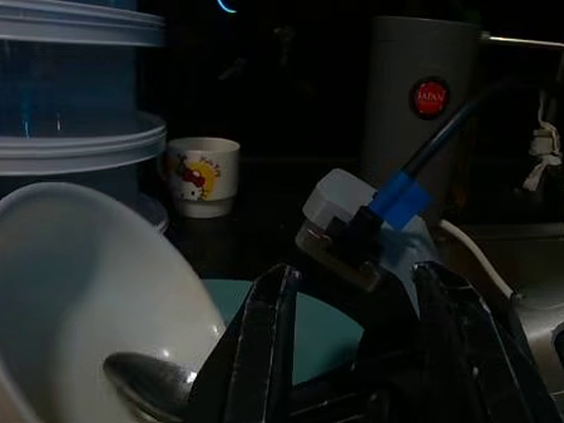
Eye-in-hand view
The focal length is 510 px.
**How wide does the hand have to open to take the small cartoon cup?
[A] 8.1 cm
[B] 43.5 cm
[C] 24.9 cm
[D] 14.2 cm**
A

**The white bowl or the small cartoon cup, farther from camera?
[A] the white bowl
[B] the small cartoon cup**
B

